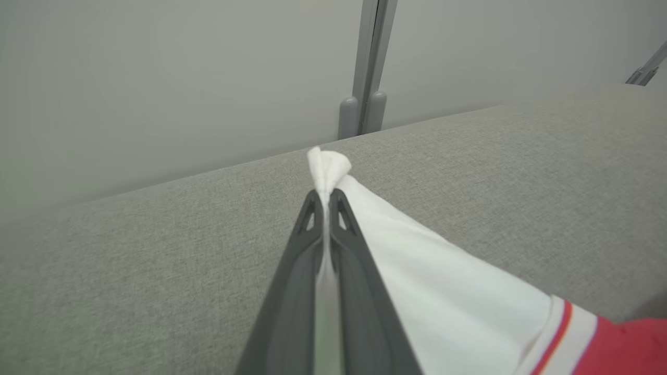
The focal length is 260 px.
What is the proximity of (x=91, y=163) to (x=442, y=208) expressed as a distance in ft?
1.795

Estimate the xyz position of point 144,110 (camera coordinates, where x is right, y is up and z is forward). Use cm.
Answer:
(-29.9, 11.0, 39.1)

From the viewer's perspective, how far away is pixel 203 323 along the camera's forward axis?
0.135 m

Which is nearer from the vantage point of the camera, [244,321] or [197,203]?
[244,321]

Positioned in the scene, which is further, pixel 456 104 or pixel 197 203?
pixel 456 104

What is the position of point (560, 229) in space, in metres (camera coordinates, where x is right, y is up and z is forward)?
(0.165, -0.036, 0.179)

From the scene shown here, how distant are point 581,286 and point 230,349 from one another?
0.209 meters

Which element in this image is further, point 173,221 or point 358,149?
point 358,149

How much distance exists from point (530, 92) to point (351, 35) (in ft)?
1.938

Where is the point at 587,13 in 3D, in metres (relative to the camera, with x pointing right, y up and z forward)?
(0.600, 0.396, 0.559)

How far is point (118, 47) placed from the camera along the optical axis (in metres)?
0.322

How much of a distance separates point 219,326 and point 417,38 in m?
0.531

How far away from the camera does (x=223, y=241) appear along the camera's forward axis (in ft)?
0.561

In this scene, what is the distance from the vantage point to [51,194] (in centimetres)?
42.6

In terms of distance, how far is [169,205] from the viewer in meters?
0.199

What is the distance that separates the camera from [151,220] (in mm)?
186

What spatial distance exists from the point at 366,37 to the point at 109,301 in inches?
18.57

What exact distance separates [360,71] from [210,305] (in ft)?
1.484

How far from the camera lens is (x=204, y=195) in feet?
0.681

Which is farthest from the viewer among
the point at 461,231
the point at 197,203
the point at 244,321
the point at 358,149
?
the point at 358,149

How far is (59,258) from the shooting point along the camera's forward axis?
160 millimetres

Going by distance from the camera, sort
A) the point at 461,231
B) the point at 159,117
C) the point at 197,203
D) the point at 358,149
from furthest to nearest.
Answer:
1. the point at 159,117
2. the point at 358,149
3. the point at 197,203
4. the point at 461,231

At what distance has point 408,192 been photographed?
203 millimetres
